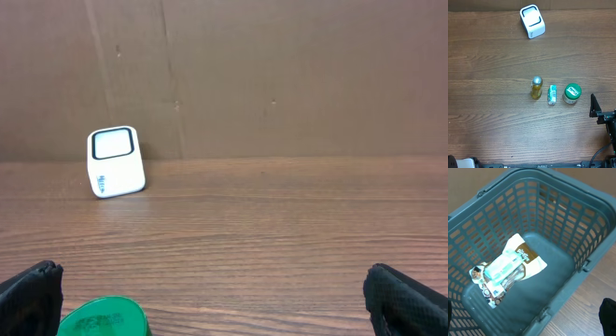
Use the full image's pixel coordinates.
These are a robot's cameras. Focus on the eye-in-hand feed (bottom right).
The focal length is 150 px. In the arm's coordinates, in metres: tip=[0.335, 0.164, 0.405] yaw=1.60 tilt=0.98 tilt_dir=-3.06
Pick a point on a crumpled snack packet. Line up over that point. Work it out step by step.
Crumpled snack packet: at (505, 268)
Where the gripper would land: (527, 324)
Error right in the image ~ -0.072 m
Error up in the image ~ 0.169 m
Image right, in the arm's axes = (cos(yaw), sin(yaw)) = (cos(1.60), sin(1.60)) = (-0.029, 1.000)
Image up, in the arm's axes = (-sin(yaw), cos(yaw)) = (-1.000, -0.029)
Move = error right * image right + error up * image up = -0.072 * (-0.029, 1.000) + 0.169 * (-1.000, -0.029) = (-0.167, -0.077) m
Target = tip + move = (0.335, 0.164) + (-0.167, -0.077) = (0.168, 0.087) m
Length of the move = sqrt((-0.167)**2 + (-0.077)**2) = 0.184 m
Lined up already (within 0.02 m)? 0.184 >= 0.02, so no
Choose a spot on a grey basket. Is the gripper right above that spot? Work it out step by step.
Grey basket: at (596, 210)
Where the gripper would land: (527, 324)
Error right in the image ~ 0.153 m
Error up in the image ~ 0.227 m
Image right, in the arm's axes = (cos(yaw), sin(yaw)) = (cos(1.60), sin(1.60)) = (-0.029, 1.000)
Image up, in the arm's axes = (-sin(yaw), cos(yaw)) = (-1.000, -0.029)
Move = error right * image right + error up * image up = 0.153 * (-0.029, 1.000) + 0.227 * (-1.000, -0.029) = (-0.231, 0.146) m
Target = tip + move = (0.335, 0.164) + (-0.231, 0.146) = (0.104, 0.310) m
Length of the move = sqrt((-0.231)**2 + 0.146**2) = 0.273 m
Lined up (within 0.02 m)? 0.273 >= 0.02, so no
